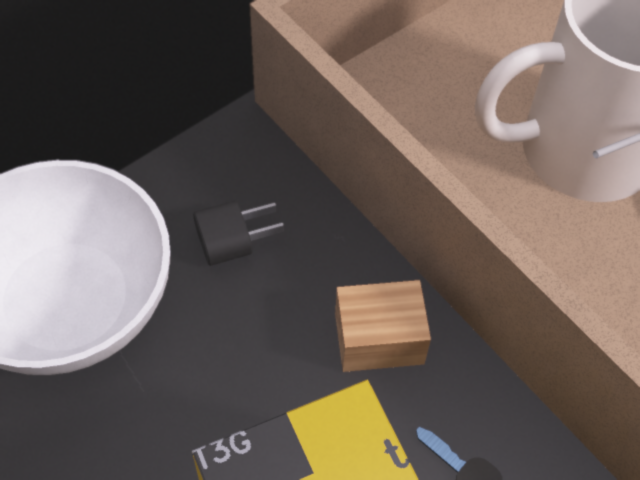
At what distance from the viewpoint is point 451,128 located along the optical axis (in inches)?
21.77

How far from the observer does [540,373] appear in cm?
45.9

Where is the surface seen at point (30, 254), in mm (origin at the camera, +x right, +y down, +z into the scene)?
(-144, 7, 503)

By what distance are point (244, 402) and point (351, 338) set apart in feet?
0.194

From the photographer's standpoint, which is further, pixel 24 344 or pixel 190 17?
pixel 190 17

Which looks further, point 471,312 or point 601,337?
point 471,312

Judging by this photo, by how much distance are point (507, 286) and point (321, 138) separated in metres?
0.133

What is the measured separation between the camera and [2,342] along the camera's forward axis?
472 mm

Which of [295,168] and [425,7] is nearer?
[295,168]

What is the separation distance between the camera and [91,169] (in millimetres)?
488

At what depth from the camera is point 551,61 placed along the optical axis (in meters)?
0.470

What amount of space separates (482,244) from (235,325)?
129 millimetres

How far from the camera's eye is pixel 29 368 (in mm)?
434

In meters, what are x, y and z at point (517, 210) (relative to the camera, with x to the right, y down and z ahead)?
(0.103, -0.015, 0.526)

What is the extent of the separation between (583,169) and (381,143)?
0.374 ft

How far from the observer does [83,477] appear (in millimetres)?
449

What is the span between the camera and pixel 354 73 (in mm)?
572
